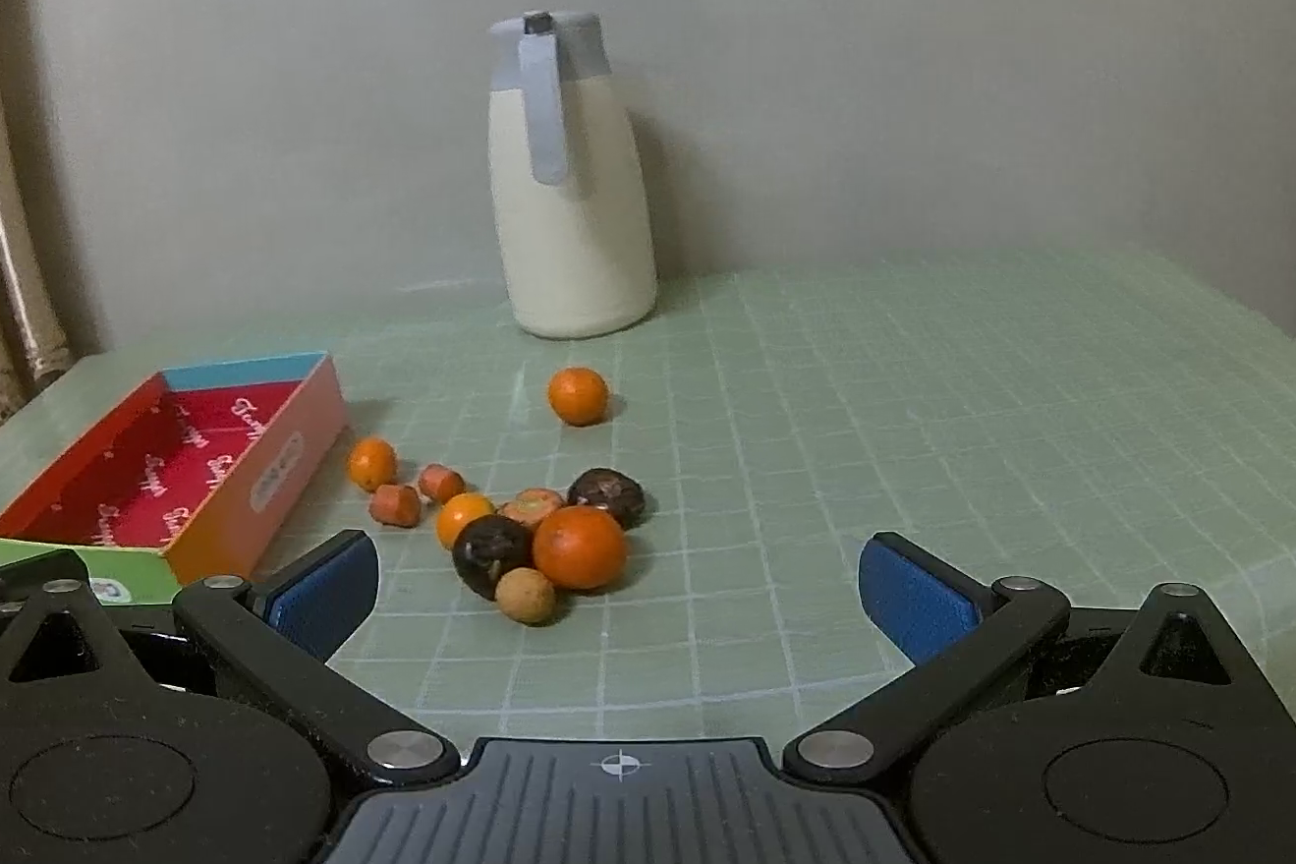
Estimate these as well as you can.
> Actual length of the white jug, please.
26.3 centimetres
> Do you know how wide the white jug is?
12.2 centimetres
> Need depth of the box from the camera.
46.4 centimetres
> What's the range from the camera to the dark round fruit seen at column 493, row 544?
32.7 centimetres
> how far away is the dark round fruit seen at column 493, row 544 from the white jug seen at column 575, row 243
30.6 centimetres
> the depth at the white jug?
57.7 centimetres
